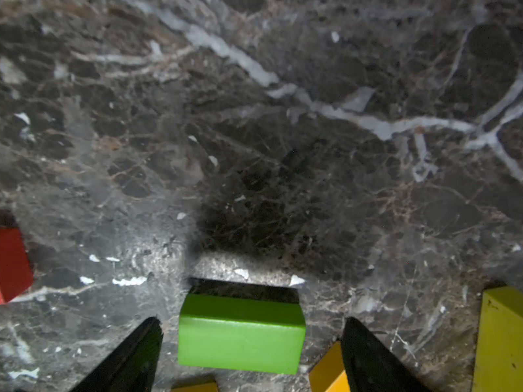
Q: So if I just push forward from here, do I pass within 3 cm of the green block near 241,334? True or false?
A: true
